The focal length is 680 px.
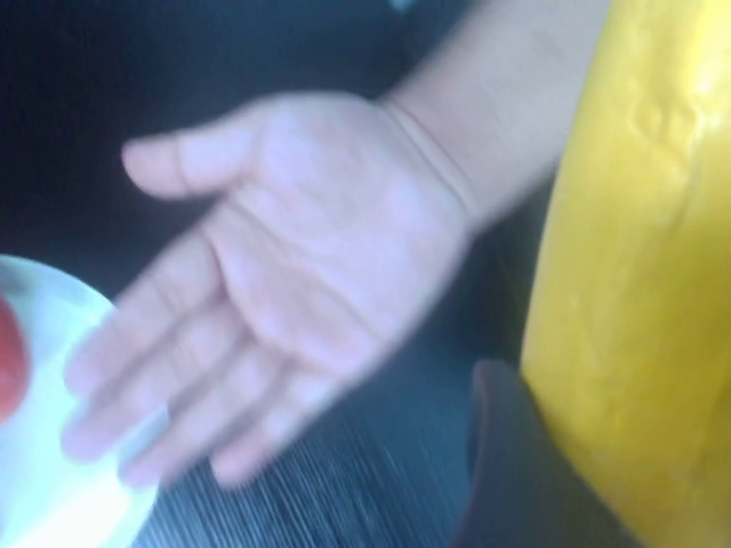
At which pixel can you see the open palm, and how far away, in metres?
(298, 262), 0.239 metres

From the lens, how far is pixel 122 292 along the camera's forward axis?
0.357 meters

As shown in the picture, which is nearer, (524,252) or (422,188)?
(422,188)

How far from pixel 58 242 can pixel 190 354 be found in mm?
142

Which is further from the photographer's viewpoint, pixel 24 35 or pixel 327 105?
pixel 24 35

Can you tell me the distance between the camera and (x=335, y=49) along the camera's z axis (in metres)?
0.412

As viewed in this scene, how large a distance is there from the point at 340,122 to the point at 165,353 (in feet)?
0.333

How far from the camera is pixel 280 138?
224 mm

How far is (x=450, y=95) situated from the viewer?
251mm

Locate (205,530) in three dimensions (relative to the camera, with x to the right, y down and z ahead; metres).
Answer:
(-0.079, 0.131, 0.364)

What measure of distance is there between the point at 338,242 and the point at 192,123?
0.579 feet

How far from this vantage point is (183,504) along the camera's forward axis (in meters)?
0.360

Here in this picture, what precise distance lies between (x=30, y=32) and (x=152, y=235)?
11.6cm

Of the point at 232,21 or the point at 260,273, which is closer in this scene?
the point at 260,273

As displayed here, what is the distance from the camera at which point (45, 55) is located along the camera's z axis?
1.140 ft

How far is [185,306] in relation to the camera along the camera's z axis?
0.239m

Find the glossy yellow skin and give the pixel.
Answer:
[628,262]

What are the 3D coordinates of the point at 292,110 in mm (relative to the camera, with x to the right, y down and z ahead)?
(-21, -56, 226)

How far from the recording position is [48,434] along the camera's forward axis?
0.337 m
